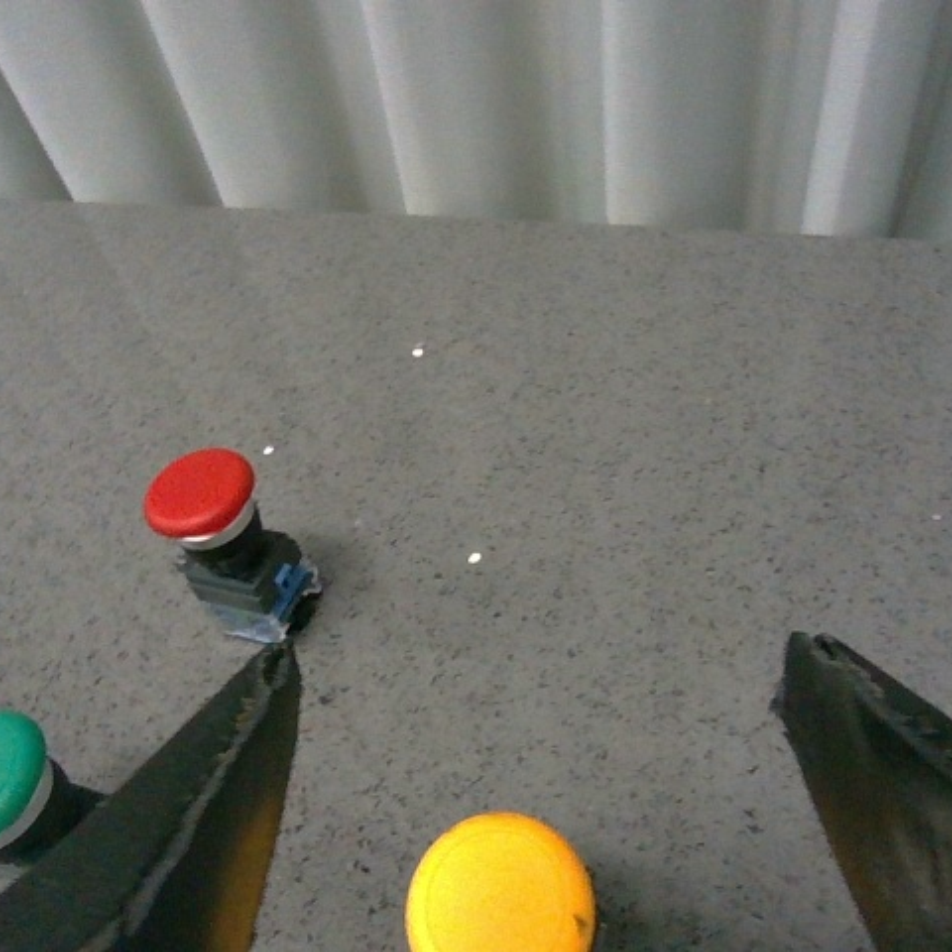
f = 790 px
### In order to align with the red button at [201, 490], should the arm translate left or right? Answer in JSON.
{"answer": "left"}

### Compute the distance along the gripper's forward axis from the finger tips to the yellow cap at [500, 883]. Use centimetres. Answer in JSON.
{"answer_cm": 2.3}

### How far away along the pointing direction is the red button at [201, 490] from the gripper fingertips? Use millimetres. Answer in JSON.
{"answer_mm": 150}

